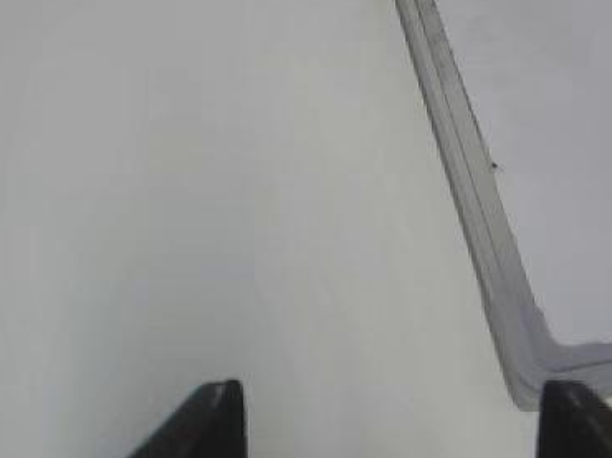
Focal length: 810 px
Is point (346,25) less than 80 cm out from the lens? yes
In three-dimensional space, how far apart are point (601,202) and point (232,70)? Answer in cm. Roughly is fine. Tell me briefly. The direct distance between point (601,202) and point (232,70) works out to 20 cm.
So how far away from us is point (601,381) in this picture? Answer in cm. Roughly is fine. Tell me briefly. The range from the camera to point (601,381) is 33 cm.
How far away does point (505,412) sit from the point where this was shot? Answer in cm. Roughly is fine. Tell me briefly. Measured from the camera, point (505,412) is 33 cm away.
